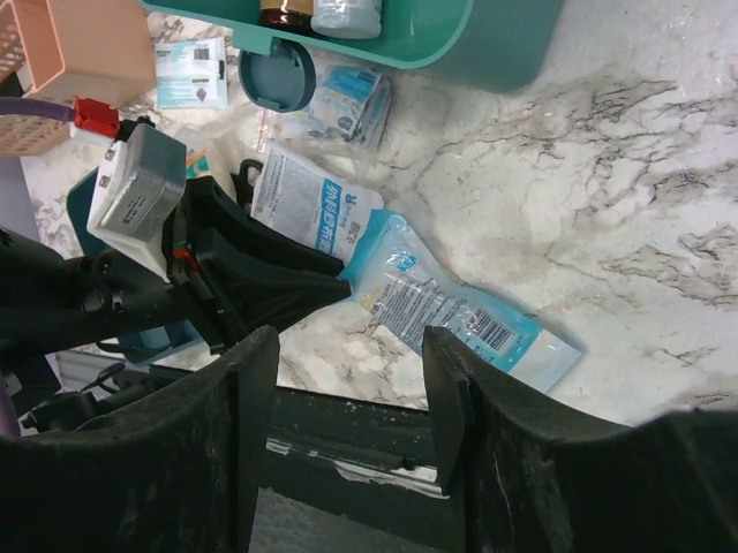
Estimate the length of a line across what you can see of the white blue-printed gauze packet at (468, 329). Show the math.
Physical span ≈ 16.0 cm
Edges: (357, 245), (547, 389)
Span in pixels = √((547 - 357)² + (389 - 245)²) = 238 px
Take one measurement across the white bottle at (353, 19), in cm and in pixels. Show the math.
Physical span ≈ 4.2 cm
Edges: (313, 19), (379, 19)
Span in pixels = 379 - 313 = 66 px
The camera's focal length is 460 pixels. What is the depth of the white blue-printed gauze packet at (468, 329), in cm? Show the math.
Depth = focal length × physical span / span in pixels = 460 × 16.0 / 238 = 30.9 cm
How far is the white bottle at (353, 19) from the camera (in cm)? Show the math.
Depth = focal length × physical span / span in pixels = 460 × 4.2 / 66 = 29.3 cm
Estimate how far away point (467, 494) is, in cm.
8.9
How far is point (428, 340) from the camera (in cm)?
13.5
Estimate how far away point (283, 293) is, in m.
0.296
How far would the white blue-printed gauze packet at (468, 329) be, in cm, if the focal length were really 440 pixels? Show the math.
Depth = focal length × physical span / span in pixels = 440 × 16.0 / 238 = 29.6 cm
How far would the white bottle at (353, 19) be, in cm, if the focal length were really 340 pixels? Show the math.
Depth = focal length × physical span / span in pixels = 340 × 4.2 / 66 = 21.6 cm
